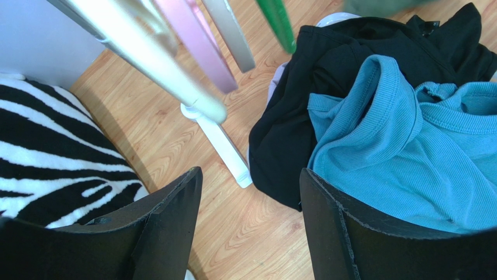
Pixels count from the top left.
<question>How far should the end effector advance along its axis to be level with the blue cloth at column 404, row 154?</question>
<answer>Looks like 72mm.</answer>
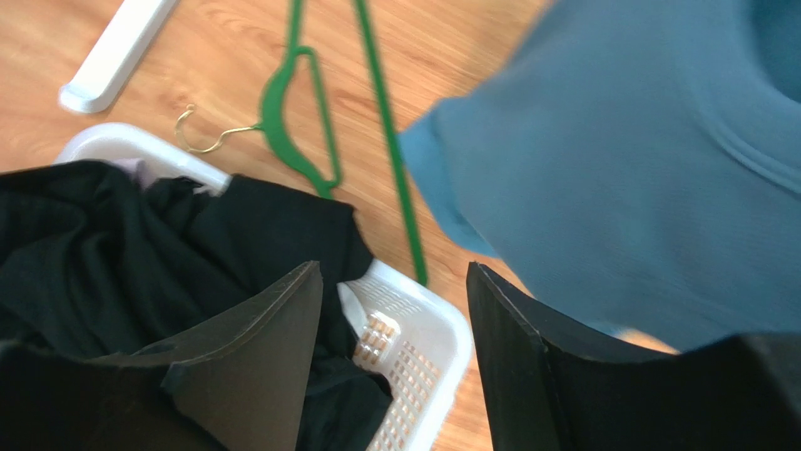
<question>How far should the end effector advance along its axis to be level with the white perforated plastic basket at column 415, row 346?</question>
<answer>Looks like 52mm.</answer>
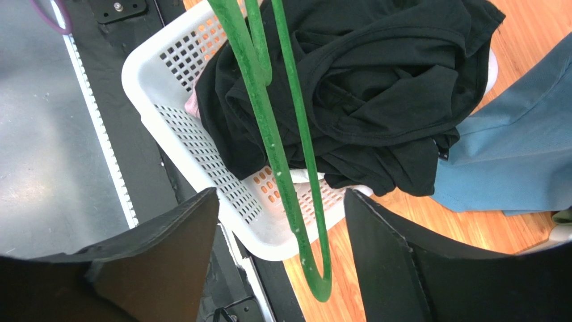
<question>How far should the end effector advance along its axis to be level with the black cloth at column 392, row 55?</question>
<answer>Looks like 157mm.</answer>
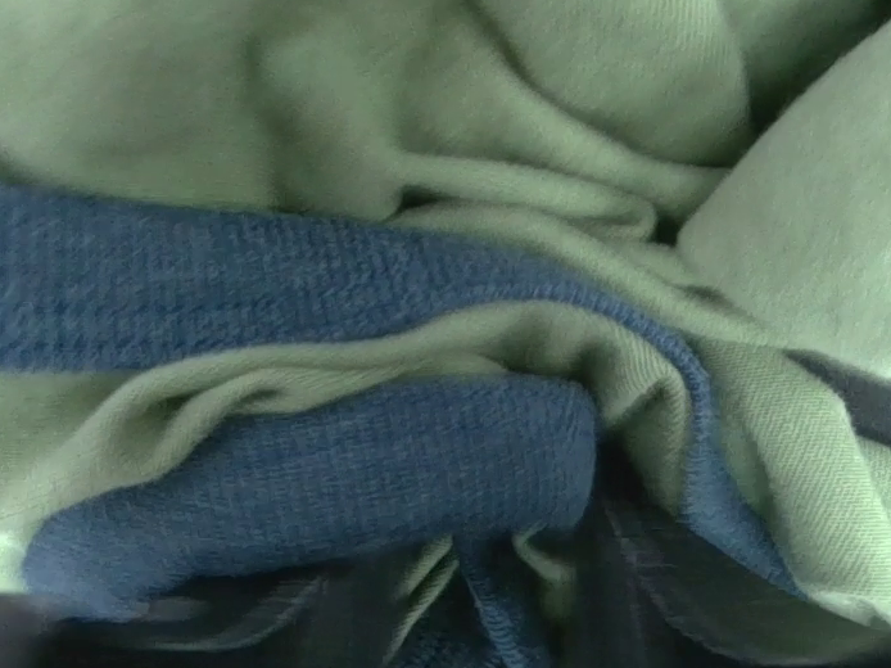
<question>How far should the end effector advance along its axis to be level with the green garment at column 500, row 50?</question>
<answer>Looks like 11mm.</answer>
